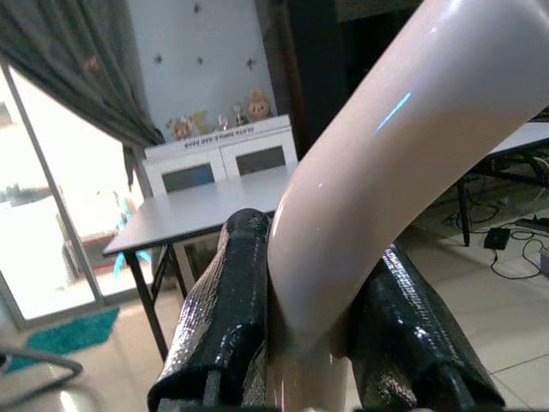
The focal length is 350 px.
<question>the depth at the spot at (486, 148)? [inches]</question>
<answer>3.2 in</answer>
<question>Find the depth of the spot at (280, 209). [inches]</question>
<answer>2.7 in</answer>
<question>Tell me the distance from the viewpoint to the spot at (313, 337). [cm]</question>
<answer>6.8 cm</answer>
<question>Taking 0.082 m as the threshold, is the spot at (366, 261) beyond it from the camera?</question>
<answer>No</answer>
